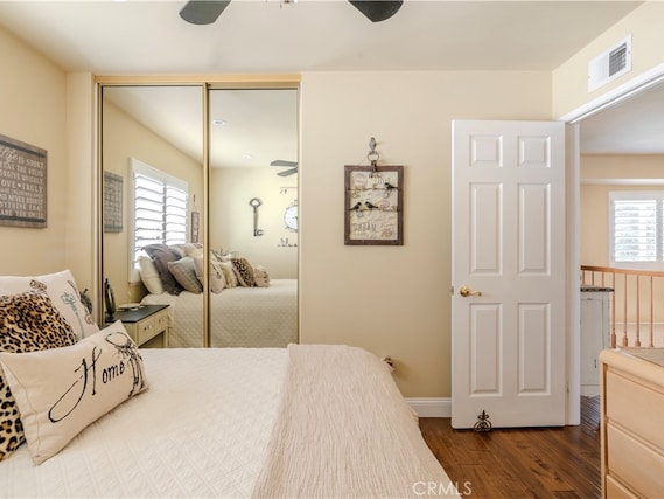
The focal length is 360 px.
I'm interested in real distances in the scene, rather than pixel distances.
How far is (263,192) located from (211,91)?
2.83ft

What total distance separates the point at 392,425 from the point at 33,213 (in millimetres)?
2597

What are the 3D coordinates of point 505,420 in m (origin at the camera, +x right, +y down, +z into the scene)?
(1.23, 1.22, 2.62)

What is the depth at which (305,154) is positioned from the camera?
272 cm

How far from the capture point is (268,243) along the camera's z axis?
2.80 meters

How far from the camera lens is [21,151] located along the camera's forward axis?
2.19m

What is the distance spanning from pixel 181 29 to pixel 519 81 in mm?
2408

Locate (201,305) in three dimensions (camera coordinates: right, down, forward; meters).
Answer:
(-1.02, 0.43, 2.74)

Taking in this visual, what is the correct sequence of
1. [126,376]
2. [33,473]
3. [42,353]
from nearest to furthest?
1. [33,473]
2. [42,353]
3. [126,376]

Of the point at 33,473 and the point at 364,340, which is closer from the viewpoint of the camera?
the point at 33,473

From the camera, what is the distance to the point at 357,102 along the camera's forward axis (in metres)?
2.73

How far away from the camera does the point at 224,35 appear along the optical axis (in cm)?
218

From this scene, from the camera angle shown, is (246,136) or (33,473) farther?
(246,136)

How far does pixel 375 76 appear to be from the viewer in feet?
8.93

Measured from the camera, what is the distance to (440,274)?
2787 millimetres

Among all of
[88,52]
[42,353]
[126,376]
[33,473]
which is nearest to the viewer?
[33,473]

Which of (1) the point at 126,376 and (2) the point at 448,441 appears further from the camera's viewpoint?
(2) the point at 448,441

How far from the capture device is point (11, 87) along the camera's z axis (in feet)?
6.99

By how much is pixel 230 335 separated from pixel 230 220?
0.90m

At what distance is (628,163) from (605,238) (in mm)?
1127

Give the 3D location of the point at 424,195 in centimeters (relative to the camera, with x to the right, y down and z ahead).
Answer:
(70, -41, 277)

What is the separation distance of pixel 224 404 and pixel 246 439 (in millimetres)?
262

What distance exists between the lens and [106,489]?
0.81 m
